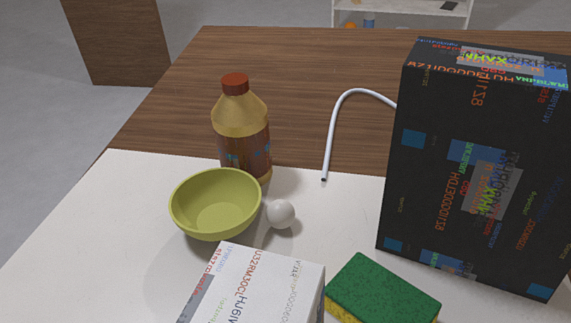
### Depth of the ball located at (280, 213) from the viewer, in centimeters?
Around 42.9 centimetres.

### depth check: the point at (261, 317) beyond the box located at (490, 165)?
No.

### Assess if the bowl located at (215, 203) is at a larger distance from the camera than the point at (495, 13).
No.

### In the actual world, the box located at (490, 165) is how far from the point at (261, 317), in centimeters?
Around 21.2 centimetres.

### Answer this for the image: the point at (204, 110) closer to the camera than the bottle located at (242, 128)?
No.

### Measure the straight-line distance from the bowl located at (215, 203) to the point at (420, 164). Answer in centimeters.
Around 24.9 centimetres.

